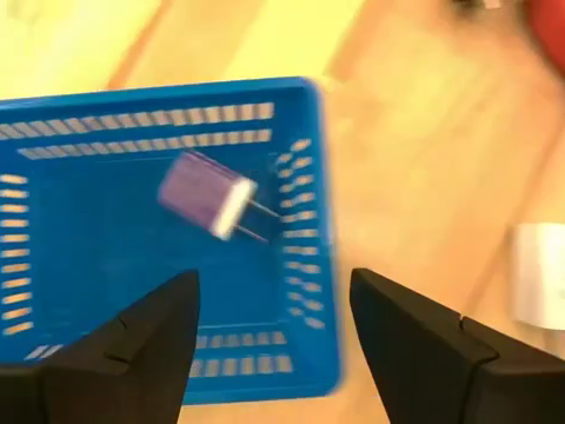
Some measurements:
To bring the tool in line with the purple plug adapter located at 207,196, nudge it left.
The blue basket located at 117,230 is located 10.9cm from the end effector's fingertips.
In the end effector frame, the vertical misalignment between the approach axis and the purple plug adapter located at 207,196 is 0.7cm up.
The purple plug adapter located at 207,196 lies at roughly 16.5cm from the camera.
